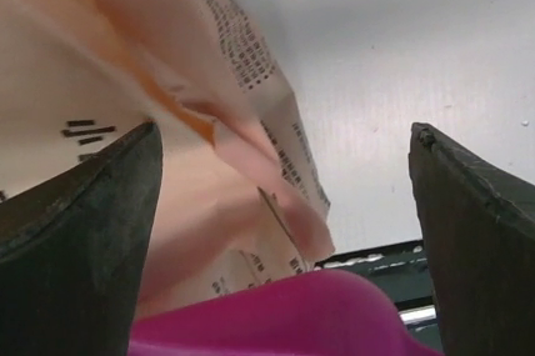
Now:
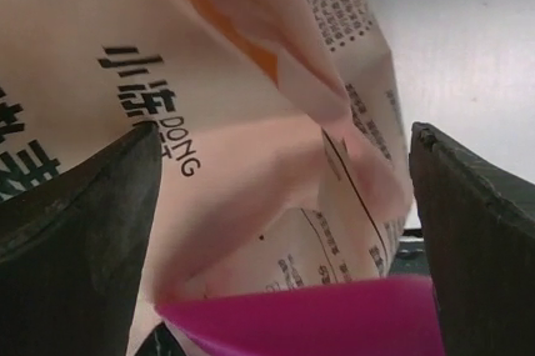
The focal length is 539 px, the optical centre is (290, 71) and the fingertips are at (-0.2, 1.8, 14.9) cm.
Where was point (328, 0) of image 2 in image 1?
[235, 51]
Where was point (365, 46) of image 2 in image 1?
[271, 89]
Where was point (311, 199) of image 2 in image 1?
[249, 244]
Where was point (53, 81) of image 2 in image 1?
[20, 145]
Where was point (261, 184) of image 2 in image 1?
[203, 227]
